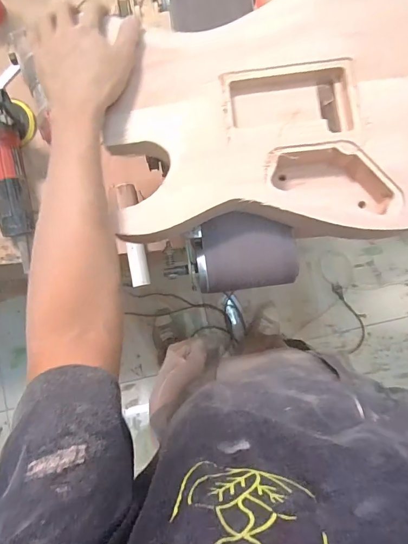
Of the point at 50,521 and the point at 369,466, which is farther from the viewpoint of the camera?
the point at 369,466

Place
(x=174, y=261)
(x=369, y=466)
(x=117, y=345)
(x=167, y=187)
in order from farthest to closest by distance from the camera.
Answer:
(x=174, y=261) → (x=167, y=187) → (x=117, y=345) → (x=369, y=466)

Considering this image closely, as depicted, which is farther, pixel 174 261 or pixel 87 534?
pixel 174 261

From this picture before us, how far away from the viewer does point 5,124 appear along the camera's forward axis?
2.072 feet

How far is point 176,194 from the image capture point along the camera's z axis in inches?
15.22

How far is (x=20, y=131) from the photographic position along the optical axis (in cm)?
65.6

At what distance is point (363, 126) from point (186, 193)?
0.197 m

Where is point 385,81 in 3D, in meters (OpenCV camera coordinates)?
(0.186, -0.199, 0.405)

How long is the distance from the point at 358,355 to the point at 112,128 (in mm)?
1257

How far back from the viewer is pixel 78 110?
353mm

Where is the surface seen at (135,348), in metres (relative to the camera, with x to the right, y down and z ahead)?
(-0.249, 0.270, 1.342)

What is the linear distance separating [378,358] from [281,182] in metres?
1.163

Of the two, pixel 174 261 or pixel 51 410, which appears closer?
pixel 51 410

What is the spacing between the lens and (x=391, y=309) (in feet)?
4.613

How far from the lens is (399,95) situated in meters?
0.405

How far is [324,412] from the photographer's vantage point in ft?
1.292

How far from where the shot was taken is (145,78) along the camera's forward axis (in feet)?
1.326

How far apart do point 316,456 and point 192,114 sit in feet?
1.111

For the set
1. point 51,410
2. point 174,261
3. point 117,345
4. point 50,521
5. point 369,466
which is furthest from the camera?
point 174,261

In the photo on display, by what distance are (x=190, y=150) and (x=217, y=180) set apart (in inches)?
1.75

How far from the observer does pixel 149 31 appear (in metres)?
0.414

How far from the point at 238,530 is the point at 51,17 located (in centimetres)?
49.2

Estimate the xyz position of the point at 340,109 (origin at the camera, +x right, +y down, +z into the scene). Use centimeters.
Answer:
(14.5, -17.6, 41.7)
